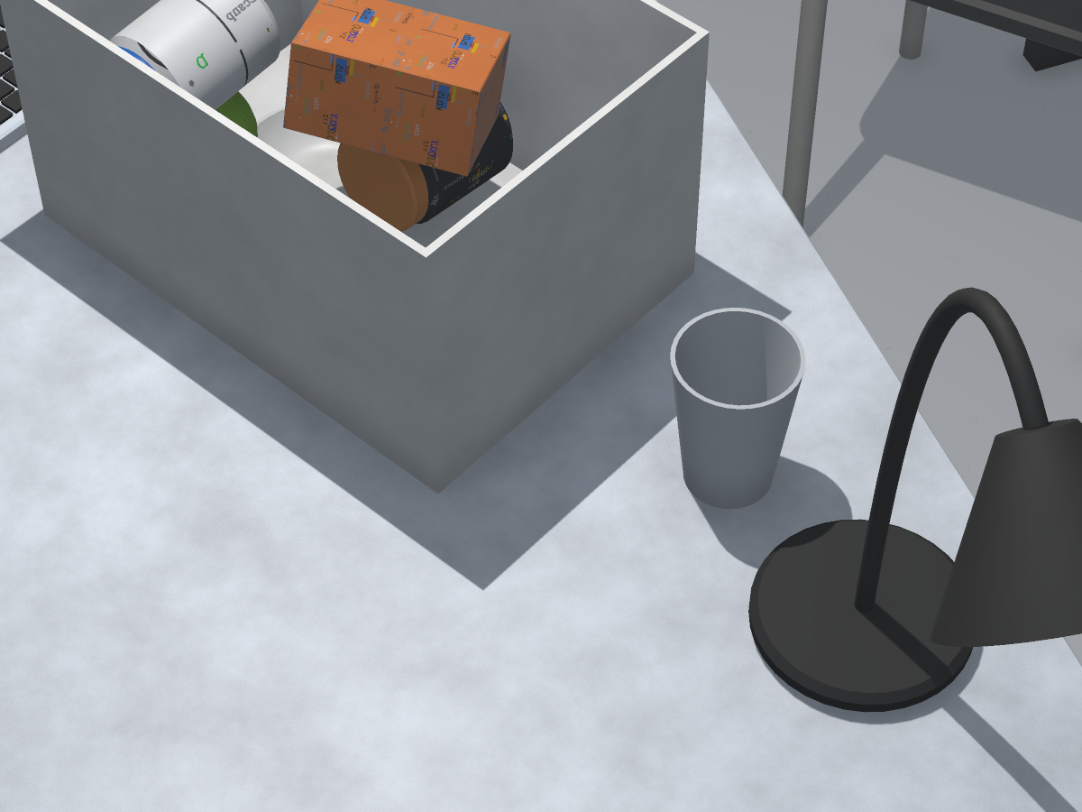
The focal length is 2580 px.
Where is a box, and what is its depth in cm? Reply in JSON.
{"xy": [397, 81], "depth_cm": 165.1}
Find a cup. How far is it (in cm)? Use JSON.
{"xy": [734, 374], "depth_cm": 164.4}
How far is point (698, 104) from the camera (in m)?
1.657
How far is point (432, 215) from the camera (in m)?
1.743
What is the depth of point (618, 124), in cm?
158.7
